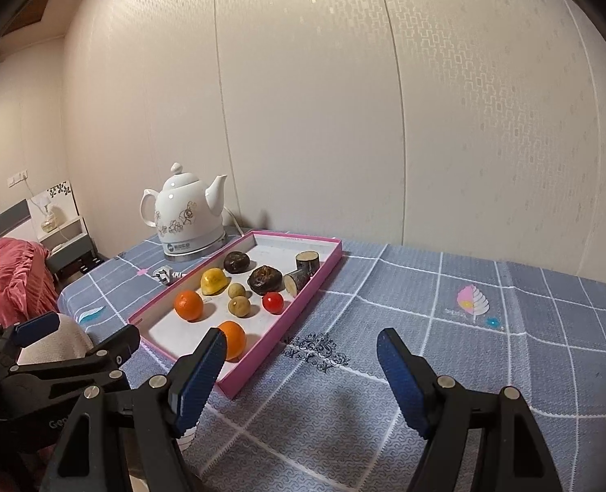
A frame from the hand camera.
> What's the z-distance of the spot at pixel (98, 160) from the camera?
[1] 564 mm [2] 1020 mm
[2] 1020 mm
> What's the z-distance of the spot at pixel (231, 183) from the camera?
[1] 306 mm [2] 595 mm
[2] 595 mm
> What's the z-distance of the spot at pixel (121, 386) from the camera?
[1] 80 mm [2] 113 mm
[1] 80 mm
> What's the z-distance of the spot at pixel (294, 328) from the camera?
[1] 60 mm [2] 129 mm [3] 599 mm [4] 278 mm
[4] 278 mm
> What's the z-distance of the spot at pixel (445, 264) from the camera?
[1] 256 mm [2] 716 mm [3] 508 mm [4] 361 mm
[4] 361 mm
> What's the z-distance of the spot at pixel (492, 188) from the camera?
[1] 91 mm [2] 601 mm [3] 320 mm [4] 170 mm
[3] 320 mm
